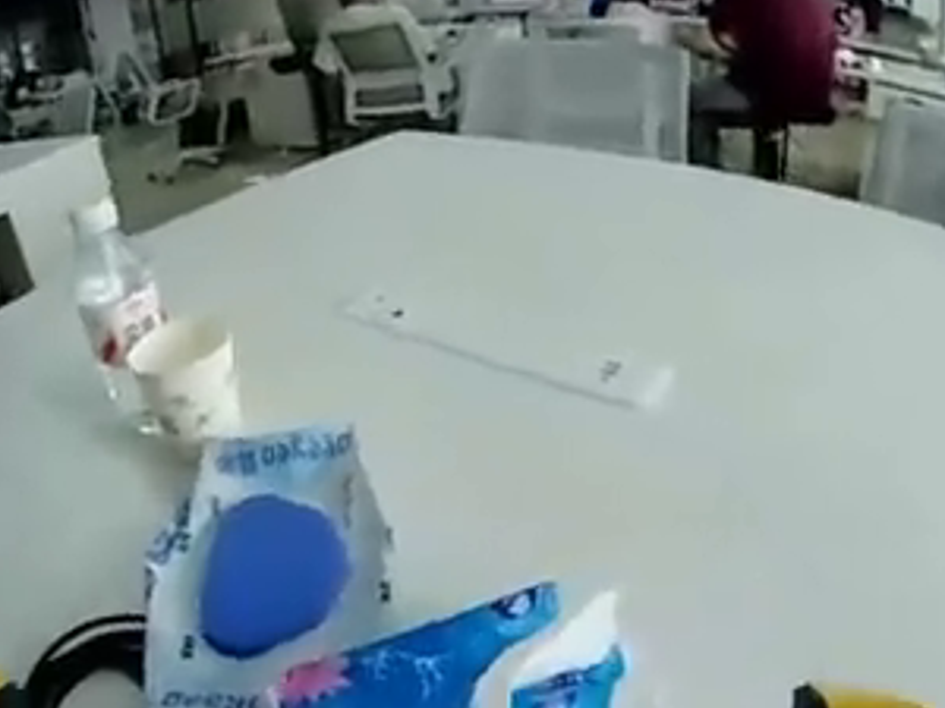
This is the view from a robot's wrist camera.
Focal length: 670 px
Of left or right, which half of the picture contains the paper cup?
Left
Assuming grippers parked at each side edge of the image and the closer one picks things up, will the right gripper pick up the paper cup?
No
